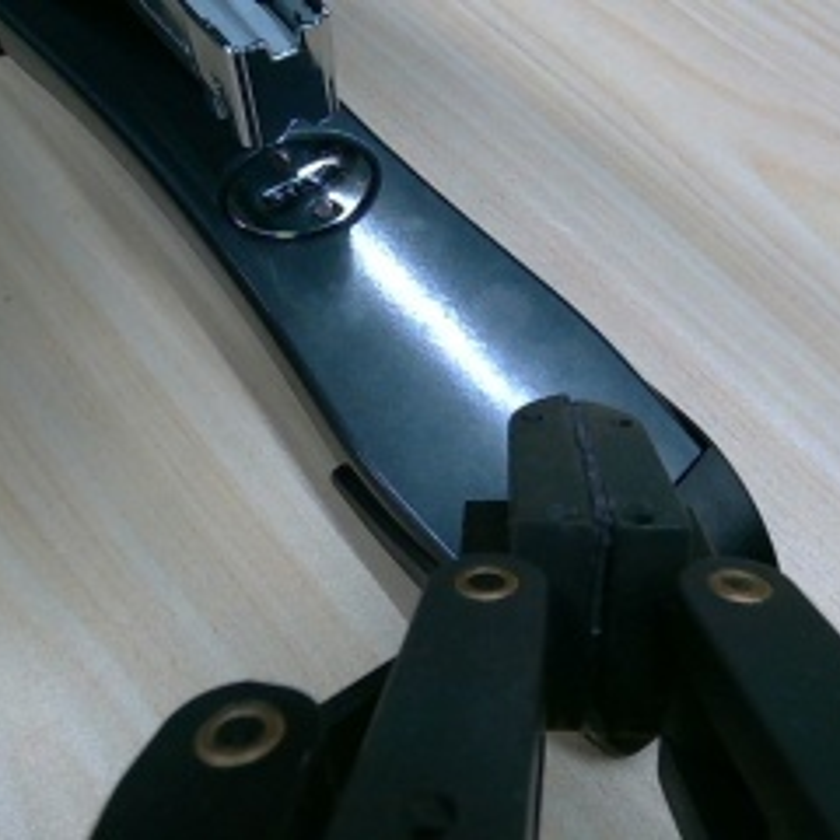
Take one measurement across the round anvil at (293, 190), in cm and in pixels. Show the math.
True span ≈ 2.8 cm
Edges: (228, 212), (374, 163)
Span in pixels = √((374 - 228)² + (212 - 163)²) = 154 px
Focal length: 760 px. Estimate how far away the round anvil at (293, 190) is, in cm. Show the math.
Depth = focal length · true span / span in pixels = 760 · 2.8 / 154 = 13.8 cm
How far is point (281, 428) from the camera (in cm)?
13.2
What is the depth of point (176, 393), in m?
0.13
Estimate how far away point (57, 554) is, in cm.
11.8
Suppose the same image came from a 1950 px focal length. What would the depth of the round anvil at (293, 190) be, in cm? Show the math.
Depth = focal length · true span / span in pixels = 1950 · 2.8 / 154 = 35.5 cm
